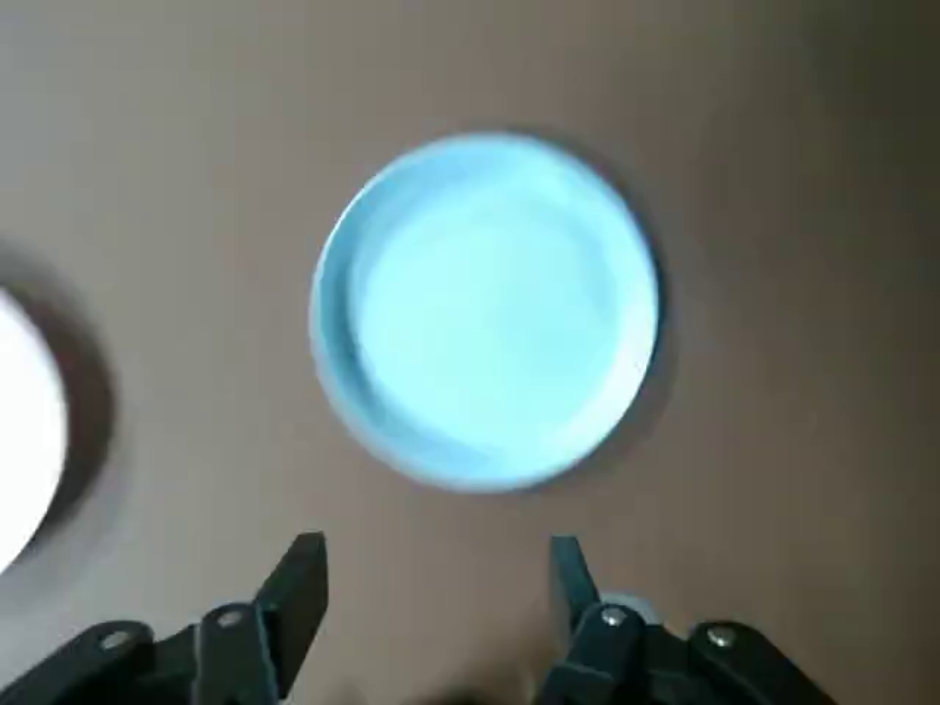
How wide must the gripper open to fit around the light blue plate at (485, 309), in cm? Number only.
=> 18.9
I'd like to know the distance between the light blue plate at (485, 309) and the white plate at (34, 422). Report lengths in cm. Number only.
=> 24.0
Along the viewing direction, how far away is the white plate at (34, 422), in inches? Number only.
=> 11.3
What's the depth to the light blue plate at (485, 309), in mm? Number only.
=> 320
